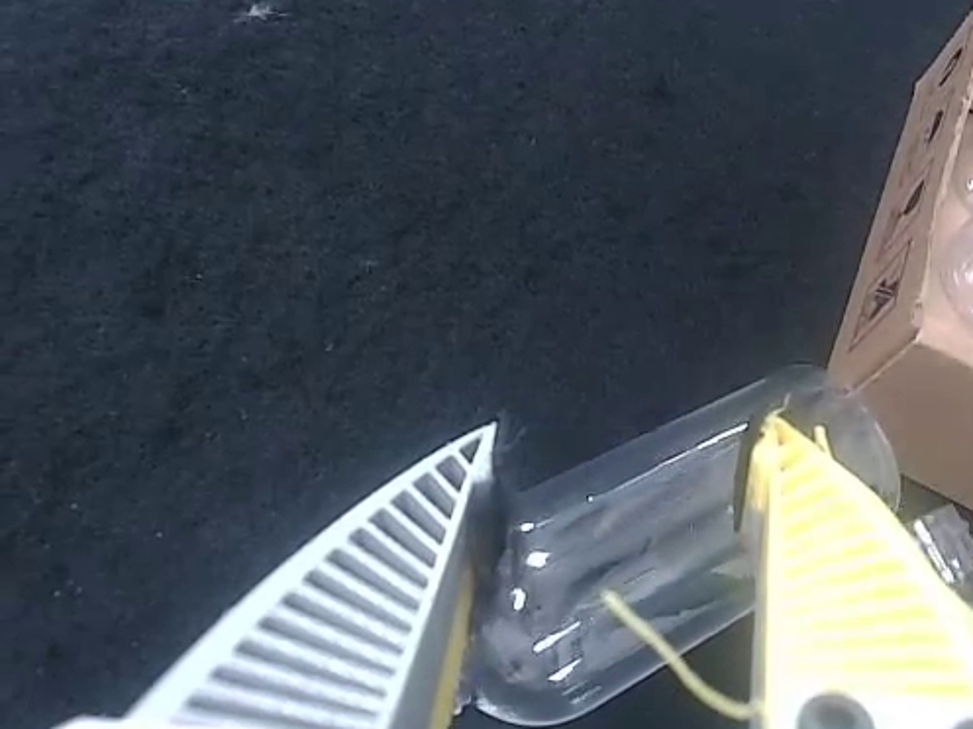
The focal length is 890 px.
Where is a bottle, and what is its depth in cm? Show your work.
Pixel: (634, 522)
Edge pixels: (607, 453), (717, 631)
Size in pixels = √((717 − 607)² + (631 − 453)²) = 209 px
Actual size ≈ 4.0 cm
Depth = focal length × actual size / size in pixels = 890 × 4.0 / 209 = 17.0 cm
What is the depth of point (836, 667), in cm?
8.7
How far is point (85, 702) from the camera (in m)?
0.161
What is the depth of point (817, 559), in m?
0.105
